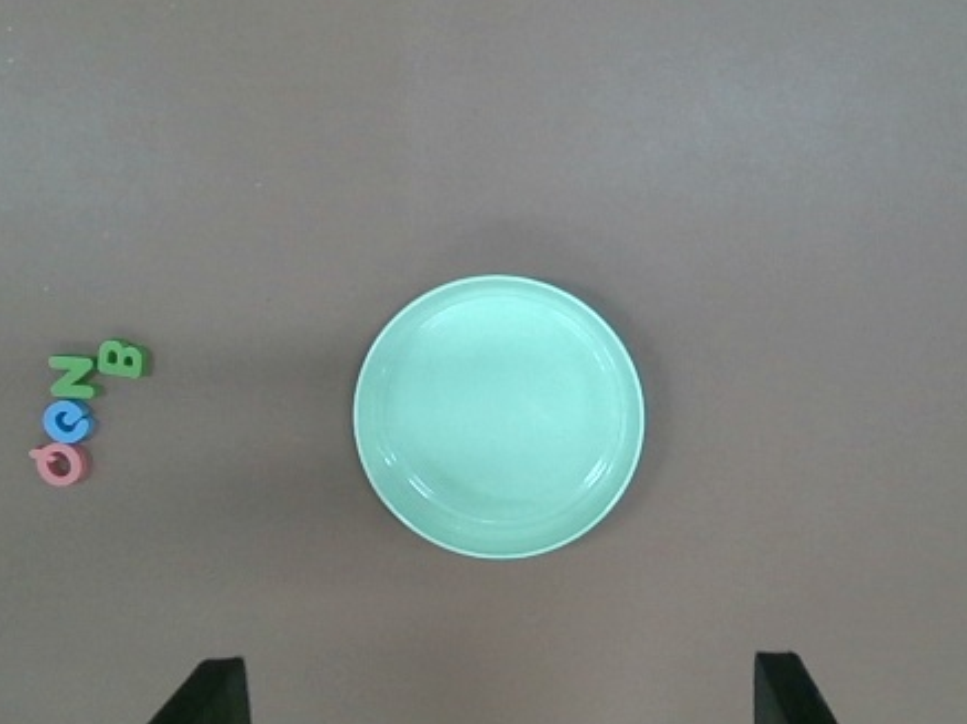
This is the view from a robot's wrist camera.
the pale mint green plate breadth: 7.8 in
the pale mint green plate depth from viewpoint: 23.8 in
